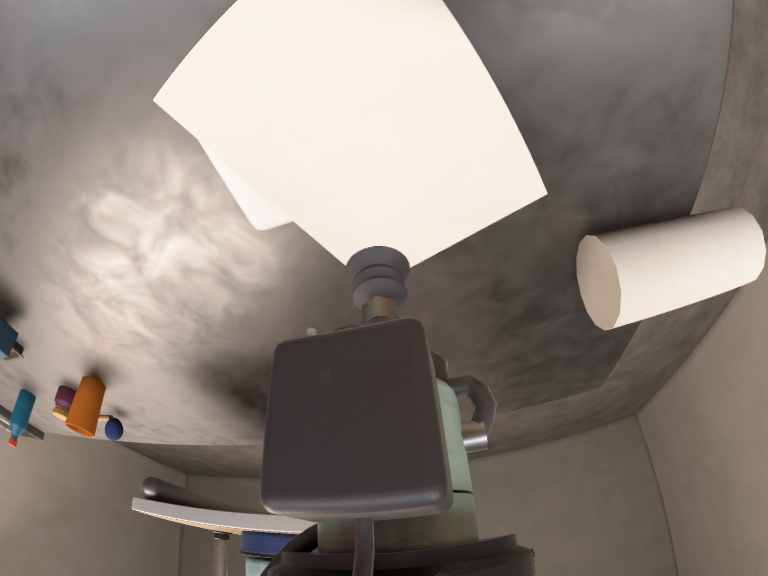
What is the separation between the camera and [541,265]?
1.192 ft

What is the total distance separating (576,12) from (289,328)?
1.415 feet

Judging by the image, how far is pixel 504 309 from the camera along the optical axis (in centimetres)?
41.8

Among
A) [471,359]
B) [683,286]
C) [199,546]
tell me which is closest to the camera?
[683,286]

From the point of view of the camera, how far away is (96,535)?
8.191 feet

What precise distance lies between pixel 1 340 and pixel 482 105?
72.2cm

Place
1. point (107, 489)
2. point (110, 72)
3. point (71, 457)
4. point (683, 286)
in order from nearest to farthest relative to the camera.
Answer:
point (110, 72) < point (683, 286) < point (71, 457) < point (107, 489)

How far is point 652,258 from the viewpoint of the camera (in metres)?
0.263

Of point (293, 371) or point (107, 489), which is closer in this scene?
point (293, 371)

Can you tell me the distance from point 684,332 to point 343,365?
10.470ft

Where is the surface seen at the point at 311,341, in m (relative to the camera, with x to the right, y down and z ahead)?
(-0.014, 0.011, 0.068)

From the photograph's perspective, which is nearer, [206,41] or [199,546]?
[206,41]

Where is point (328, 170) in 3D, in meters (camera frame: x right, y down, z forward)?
(-0.035, -0.074, 0.211)

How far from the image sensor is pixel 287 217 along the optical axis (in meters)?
0.240

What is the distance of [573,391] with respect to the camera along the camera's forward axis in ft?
2.159

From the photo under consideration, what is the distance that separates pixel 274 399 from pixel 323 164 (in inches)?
6.95

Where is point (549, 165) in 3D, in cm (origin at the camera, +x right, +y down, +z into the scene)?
(14.3, -10.6, 27.0)

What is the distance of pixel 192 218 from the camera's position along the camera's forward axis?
28.8cm

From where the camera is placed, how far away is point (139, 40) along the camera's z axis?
164mm

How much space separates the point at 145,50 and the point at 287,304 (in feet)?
0.959

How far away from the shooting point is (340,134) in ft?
0.635

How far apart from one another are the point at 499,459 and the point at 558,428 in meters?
0.895

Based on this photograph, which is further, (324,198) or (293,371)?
(324,198)
